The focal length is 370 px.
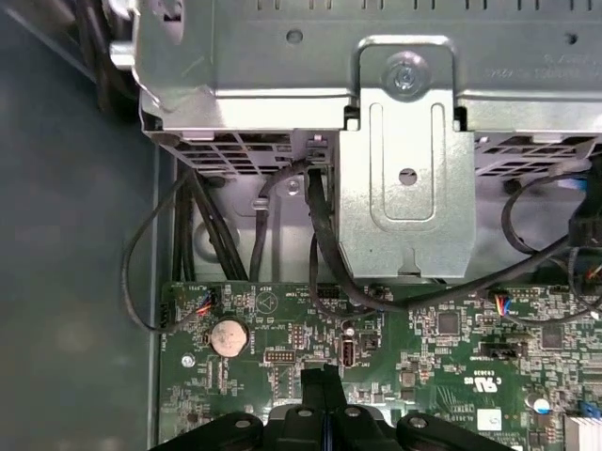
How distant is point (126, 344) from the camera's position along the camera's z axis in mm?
177

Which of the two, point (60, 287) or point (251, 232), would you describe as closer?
point (60, 287)

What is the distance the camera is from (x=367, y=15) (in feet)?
0.442

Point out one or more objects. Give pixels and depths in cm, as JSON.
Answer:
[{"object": "green motherboard", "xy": [451, 357], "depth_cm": 20.8}, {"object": "folded grey sheet-metal cage", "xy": [404, 169], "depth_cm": 13.3}]

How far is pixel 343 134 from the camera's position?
13.4 cm

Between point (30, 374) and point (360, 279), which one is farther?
point (360, 279)

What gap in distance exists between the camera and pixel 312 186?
15.0cm

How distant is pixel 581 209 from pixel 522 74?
0.234 feet

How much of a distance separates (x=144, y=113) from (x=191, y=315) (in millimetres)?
103

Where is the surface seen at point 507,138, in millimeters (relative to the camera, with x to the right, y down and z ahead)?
(81, -35, 143)

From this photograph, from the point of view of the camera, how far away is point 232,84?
0.135 metres

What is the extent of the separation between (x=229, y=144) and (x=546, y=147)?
13.4 centimetres

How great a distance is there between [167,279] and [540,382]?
0.722 ft

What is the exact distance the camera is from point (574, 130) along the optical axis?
0.443 ft

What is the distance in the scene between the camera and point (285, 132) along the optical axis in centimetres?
14.1

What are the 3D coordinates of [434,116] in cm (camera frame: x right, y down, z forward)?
(4.8, -4.1, 13.3)

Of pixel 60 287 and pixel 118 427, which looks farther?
pixel 118 427

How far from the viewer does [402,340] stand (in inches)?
8.23
